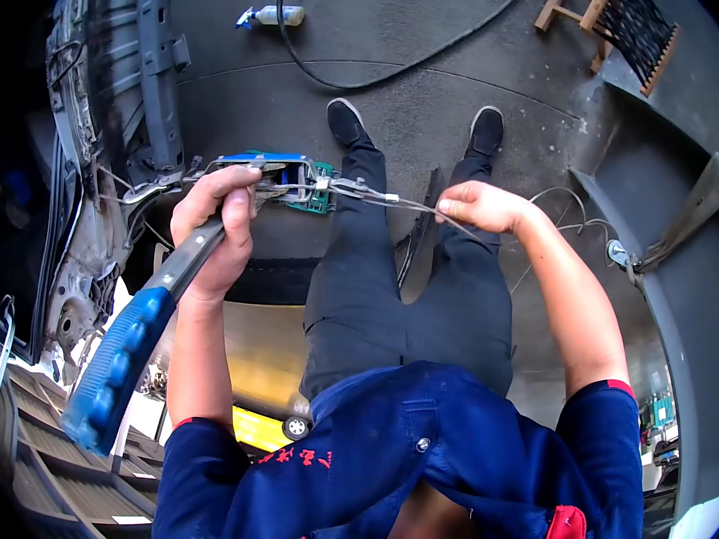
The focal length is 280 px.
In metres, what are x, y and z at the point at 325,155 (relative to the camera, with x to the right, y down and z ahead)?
(-0.139, -0.459, 1.033)

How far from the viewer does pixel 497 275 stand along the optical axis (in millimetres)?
571

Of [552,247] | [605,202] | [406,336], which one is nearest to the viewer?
[552,247]

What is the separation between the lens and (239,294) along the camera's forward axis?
159.4 cm

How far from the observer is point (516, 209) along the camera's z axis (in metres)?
0.33

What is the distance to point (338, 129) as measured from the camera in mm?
825

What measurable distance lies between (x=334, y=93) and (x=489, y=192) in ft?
2.40

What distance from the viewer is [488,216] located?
347 millimetres

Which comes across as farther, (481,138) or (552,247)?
(481,138)

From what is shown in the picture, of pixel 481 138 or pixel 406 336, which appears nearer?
pixel 406 336

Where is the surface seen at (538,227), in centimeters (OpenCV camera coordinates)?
(23.5, -5.7, 30.4)

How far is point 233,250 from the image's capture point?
0.718 feet

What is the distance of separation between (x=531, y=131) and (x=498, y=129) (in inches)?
5.56

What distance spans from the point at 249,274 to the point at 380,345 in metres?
1.29

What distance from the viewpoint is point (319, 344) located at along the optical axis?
498 millimetres

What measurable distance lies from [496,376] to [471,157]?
2.214 ft

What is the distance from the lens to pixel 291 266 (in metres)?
1.51

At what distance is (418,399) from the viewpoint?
19.8 cm

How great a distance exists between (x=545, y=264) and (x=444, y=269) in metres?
0.31

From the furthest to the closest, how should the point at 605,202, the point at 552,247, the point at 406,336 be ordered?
the point at 605,202 > the point at 406,336 > the point at 552,247

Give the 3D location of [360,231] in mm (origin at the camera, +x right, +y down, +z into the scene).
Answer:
(3, -89, 647)

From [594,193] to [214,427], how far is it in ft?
3.60
